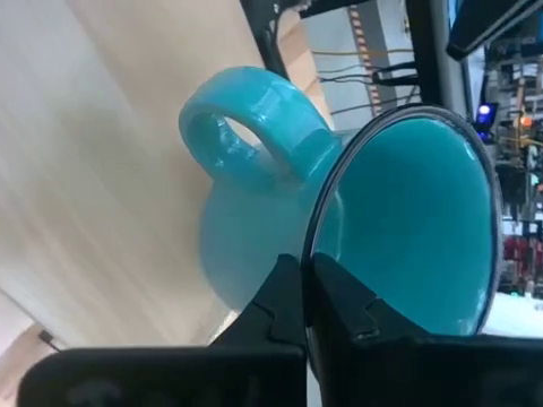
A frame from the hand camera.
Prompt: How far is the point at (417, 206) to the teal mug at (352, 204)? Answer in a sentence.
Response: The direct distance between the point at (417, 206) and the teal mug at (352, 204) works out to 0.029 m.

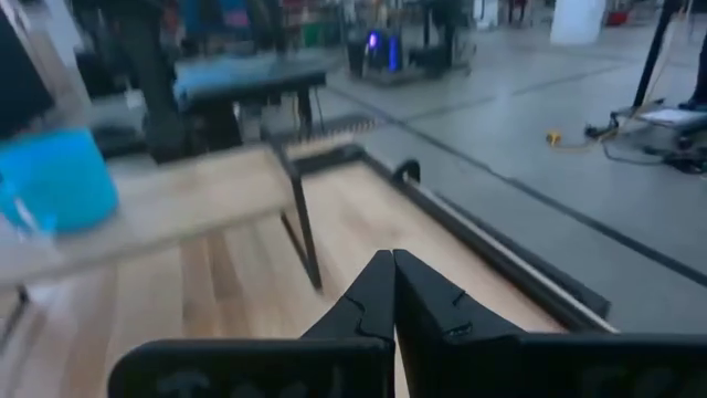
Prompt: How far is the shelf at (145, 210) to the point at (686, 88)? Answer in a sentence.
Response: The direct distance between the shelf at (145, 210) and the point at (686, 88) works out to 4.190 m.

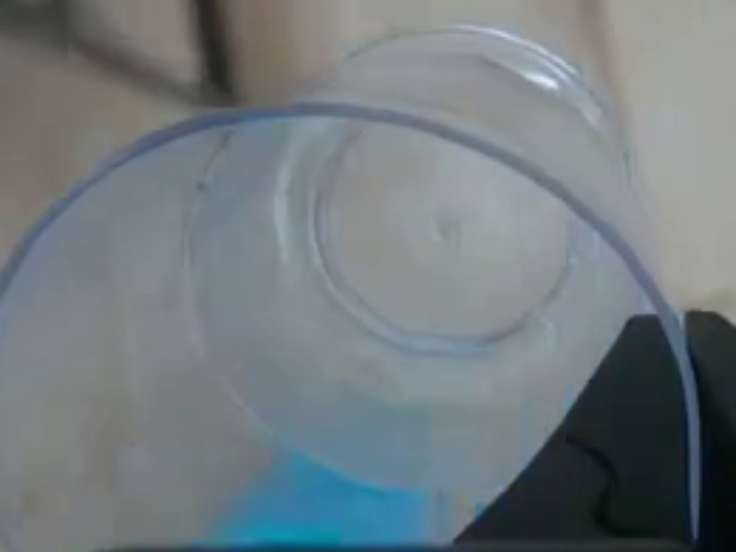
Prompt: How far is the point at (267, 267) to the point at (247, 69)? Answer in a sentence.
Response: The direct distance between the point at (267, 267) and the point at (247, 69) works out to 0.167 m.

